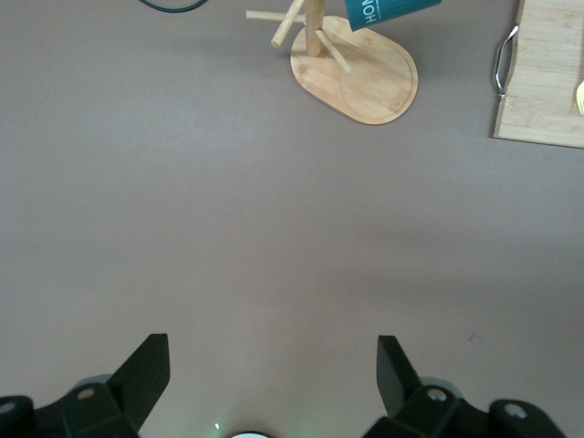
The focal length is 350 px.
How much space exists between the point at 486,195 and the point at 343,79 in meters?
0.319

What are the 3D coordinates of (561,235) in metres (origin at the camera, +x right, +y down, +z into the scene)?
(0.472, 0.023, 0.619)

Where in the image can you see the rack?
(356, 66)

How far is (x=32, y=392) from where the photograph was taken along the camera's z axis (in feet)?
2.305

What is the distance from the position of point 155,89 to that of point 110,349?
0.497 meters

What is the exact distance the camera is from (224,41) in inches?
23.38

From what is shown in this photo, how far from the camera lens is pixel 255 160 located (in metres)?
0.621

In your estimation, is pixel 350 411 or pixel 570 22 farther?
pixel 350 411

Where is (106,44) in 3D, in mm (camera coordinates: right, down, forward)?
(-323, -306, 601)

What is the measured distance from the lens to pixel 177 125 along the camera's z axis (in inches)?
24.28

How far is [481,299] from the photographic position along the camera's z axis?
0.641 m

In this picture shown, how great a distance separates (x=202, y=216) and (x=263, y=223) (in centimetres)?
11.1

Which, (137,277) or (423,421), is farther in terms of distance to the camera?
(137,277)

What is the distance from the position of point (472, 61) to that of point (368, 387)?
2.004ft

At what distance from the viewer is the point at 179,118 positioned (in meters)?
0.615

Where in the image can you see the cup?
(390, 11)

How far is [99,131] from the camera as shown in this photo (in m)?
0.623

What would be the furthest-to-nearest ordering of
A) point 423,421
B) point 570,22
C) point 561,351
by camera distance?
point 561,351, point 570,22, point 423,421

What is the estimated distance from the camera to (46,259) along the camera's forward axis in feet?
2.167
